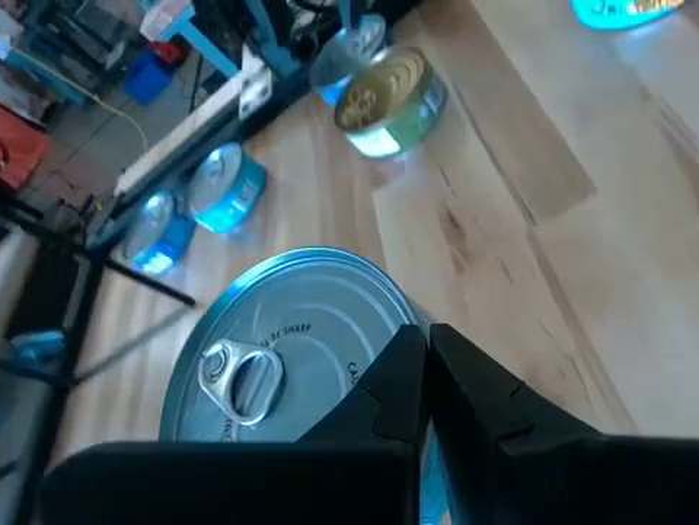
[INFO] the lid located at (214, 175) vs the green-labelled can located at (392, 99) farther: lid
